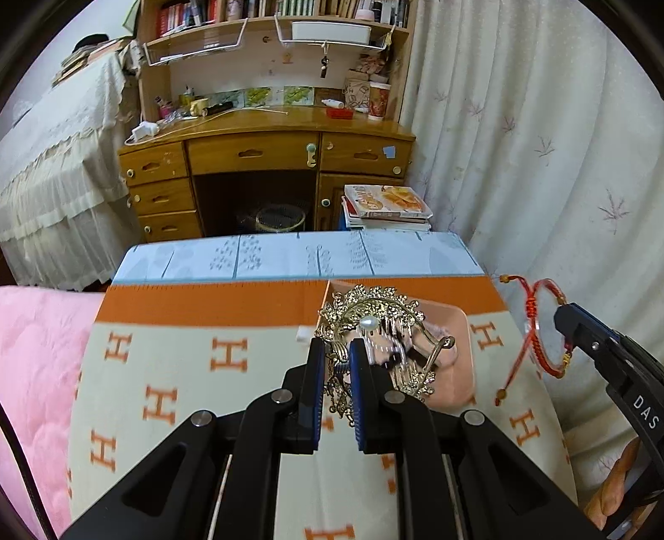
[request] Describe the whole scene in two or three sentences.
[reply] A two-jawed gripper reaches over a table with a patterned covering, where ornate metallic jewelry can be seen at a small pink tray. Behind the table is a wooden desk with drawers and a shelf of books above it. A pale curtain hangs on the right, and fluffy pink fabric is on the left.
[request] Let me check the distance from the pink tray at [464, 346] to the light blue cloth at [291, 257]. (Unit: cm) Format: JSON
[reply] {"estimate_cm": 27.9}
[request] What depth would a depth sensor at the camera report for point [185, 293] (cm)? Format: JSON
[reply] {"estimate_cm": 33.1}
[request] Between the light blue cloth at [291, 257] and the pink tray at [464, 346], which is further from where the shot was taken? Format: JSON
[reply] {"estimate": "light blue cloth"}
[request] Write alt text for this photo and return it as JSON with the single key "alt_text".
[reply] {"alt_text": "A black gripper over a table with jewelry and a pink tray, with a wooden desk and bookshelf in the background."}
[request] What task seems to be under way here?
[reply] The gripper seems to be handling a piece of jewelry at the small tray on the table.
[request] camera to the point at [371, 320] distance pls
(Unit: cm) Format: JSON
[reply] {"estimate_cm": 12.8}
